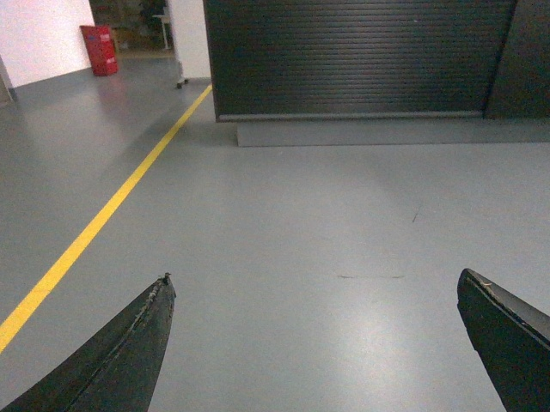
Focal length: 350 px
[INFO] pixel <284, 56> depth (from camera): 1.52 meters.
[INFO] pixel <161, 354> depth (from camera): 0.09 meters.
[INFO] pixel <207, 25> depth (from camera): 1.46 meters.
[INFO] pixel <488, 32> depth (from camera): 1.47 meters.
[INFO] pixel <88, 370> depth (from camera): 0.07 meters.
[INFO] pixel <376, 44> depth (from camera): 1.49 meters.
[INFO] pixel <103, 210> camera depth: 1.30 meters.
